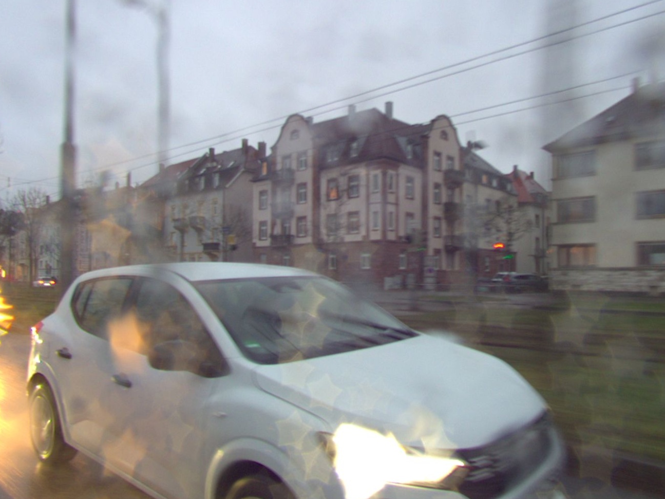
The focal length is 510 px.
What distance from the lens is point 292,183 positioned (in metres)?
54.4

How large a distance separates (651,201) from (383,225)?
2106cm

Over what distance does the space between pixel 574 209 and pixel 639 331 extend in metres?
30.0

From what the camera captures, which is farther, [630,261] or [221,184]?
[221,184]

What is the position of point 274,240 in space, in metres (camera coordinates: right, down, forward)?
(-6.20, -0.89, 55.23)

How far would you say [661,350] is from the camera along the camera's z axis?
8.35 metres

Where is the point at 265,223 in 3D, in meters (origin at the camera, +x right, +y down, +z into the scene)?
(-7.50, -2.85, 57.97)

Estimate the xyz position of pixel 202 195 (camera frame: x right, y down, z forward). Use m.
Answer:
(-16.85, -6.83, 66.86)

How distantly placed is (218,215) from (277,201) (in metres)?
11.5

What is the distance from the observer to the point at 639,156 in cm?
3287

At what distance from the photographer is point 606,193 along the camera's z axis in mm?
33789

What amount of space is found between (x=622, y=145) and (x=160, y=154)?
108 feet

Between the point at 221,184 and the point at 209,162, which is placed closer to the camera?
the point at 221,184

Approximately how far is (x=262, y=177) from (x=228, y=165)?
43.3ft

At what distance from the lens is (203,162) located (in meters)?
77.7

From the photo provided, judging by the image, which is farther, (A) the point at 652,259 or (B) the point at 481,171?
(B) the point at 481,171

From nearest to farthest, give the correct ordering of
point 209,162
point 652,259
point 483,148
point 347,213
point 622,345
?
point 622,345, point 483,148, point 652,259, point 347,213, point 209,162

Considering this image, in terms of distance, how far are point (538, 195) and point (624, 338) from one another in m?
68.9

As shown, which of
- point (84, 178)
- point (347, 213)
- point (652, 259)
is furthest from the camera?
point (347, 213)

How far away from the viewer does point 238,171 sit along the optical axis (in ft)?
215

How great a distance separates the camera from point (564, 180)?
117 feet

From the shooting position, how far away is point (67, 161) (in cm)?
1285

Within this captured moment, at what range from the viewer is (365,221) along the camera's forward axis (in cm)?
4786
